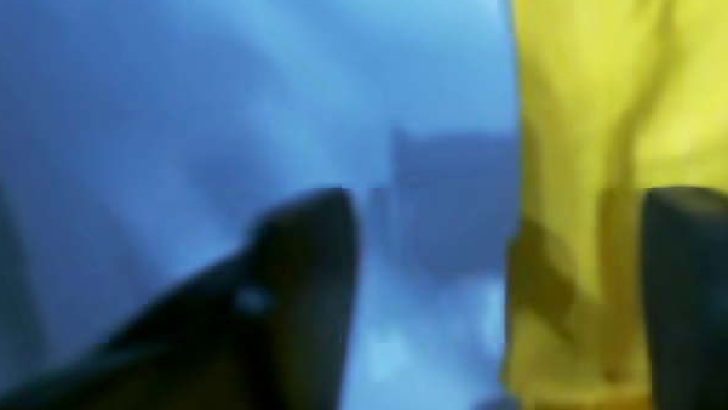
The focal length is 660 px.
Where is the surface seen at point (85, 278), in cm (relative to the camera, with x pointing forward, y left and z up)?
(25.9, 9.6, -2.7)

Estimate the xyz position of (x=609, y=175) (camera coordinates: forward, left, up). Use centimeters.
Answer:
(14.5, -5.6, 0.7)

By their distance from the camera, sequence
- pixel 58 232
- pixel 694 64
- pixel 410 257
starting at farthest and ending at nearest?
1. pixel 58 232
2. pixel 410 257
3. pixel 694 64

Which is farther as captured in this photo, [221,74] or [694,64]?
[221,74]

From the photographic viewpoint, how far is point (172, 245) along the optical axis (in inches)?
9.07

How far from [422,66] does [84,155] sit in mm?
132

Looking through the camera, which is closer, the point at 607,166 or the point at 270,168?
the point at 607,166

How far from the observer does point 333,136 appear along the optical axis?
0.613 ft

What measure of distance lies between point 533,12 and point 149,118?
12.9cm

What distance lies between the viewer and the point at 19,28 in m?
0.251

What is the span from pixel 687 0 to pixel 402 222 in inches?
3.53

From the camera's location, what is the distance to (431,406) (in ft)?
0.611

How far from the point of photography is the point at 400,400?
19.2 centimetres

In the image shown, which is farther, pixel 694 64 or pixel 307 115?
pixel 307 115

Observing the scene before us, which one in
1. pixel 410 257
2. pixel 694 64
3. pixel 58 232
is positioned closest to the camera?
pixel 694 64

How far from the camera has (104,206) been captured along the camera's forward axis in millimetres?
245

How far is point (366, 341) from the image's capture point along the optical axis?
0.638ft

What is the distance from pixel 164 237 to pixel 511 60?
13.2 cm

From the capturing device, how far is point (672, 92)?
13.5cm

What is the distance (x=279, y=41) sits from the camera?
191mm

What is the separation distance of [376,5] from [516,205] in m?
0.062

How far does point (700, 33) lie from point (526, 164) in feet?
0.162

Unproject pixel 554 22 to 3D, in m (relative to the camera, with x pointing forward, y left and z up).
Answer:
(0.147, -0.043, 0.042)
